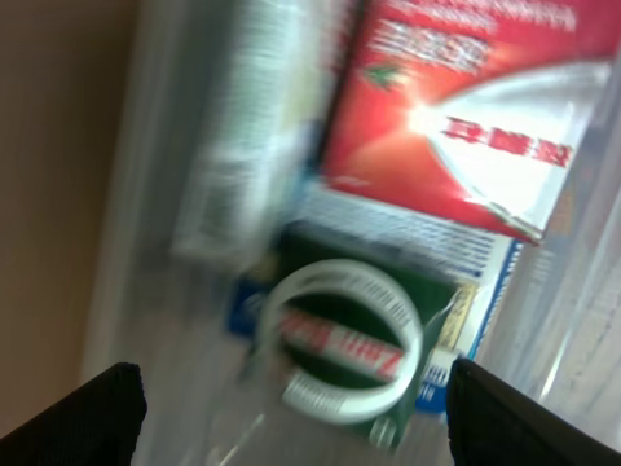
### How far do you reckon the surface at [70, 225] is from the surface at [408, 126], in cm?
20.4 cm.

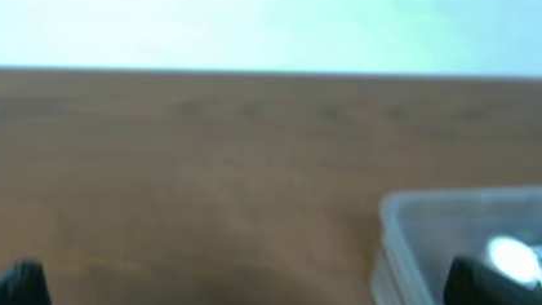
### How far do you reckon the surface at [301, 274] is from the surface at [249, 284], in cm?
4.9 cm.

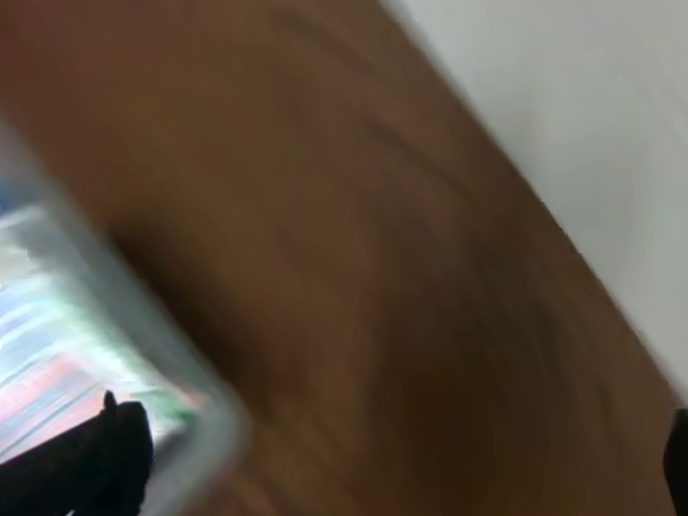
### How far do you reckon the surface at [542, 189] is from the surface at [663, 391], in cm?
23.1 cm.

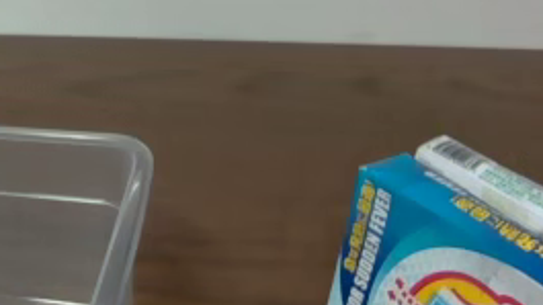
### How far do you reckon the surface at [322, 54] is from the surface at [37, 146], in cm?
36.1 cm.

